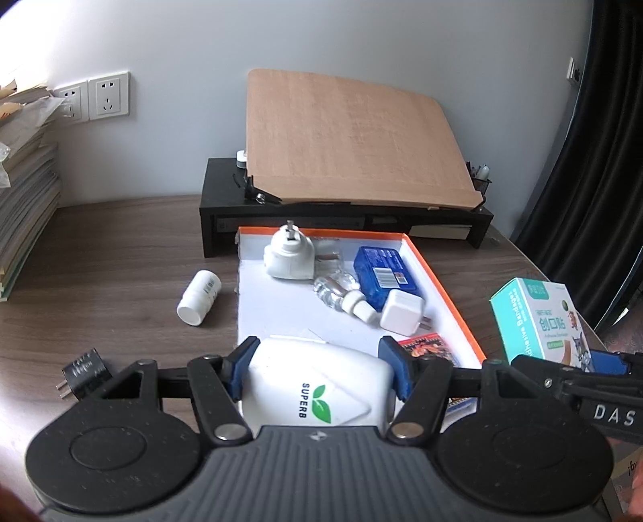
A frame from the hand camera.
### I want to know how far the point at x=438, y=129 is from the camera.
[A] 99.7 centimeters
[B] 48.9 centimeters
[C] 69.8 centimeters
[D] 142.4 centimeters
[B]

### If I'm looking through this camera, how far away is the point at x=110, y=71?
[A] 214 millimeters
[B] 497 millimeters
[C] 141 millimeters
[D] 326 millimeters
[D]

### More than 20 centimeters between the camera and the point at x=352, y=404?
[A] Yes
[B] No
[B]

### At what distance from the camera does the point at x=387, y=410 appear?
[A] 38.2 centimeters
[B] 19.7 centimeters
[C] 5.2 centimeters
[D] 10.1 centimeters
[D]

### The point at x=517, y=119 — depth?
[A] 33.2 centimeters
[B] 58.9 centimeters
[B]

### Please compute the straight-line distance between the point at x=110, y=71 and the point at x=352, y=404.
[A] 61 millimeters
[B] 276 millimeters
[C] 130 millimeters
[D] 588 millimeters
[D]

